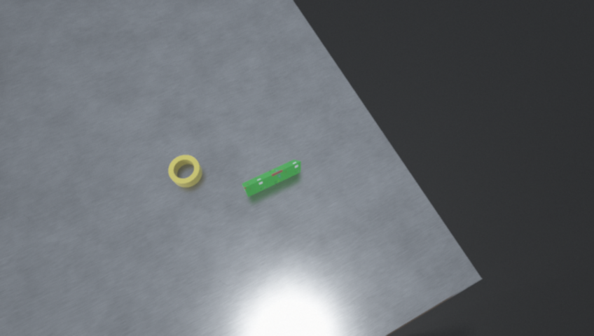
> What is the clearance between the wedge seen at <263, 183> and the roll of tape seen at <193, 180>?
2.6 inches.
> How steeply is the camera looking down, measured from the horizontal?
68 degrees.
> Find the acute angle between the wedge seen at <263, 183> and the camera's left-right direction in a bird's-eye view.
27 degrees.
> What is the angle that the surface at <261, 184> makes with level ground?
89 degrees.
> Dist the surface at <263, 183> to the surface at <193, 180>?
4.3 inches.
